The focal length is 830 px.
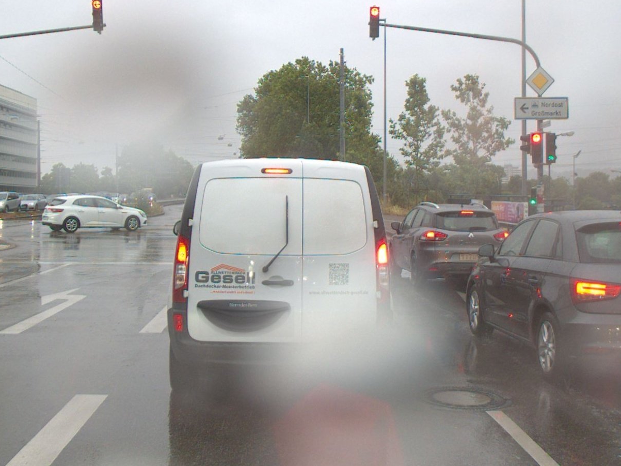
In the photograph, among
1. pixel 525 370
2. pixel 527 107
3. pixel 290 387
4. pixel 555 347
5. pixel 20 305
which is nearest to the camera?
pixel 290 387

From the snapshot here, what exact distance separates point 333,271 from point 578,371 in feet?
7.24

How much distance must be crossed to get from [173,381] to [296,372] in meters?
0.89

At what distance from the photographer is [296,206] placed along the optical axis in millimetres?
6175

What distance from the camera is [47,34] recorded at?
75.4ft

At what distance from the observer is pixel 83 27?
22.9 metres

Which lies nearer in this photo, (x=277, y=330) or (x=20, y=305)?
(x=277, y=330)

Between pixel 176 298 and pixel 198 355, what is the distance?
0.43 m

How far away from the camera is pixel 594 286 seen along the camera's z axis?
22.1ft

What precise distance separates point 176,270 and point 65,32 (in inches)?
735

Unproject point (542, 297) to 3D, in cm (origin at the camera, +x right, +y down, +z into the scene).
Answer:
(186, 49, 671)

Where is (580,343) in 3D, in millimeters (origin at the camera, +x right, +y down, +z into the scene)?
(2133, 828, 6639)

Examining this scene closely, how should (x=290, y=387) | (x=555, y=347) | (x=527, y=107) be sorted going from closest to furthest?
(x=290, y=387) < (x=555, y=347) < (x=527, y=107)

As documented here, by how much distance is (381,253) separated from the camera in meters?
6.20

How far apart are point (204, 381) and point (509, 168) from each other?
19069 millimetres

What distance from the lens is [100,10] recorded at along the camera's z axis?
893 inches

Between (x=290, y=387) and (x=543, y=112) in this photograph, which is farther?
(x=543, y=112)

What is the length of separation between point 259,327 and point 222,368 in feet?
1.27

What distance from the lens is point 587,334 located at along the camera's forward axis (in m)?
6.61

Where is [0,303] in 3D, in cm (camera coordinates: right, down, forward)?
(-442, 95, 1192)

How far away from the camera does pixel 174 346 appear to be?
6099mm

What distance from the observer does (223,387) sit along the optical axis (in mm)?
6057

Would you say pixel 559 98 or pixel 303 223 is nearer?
pixel 303 223
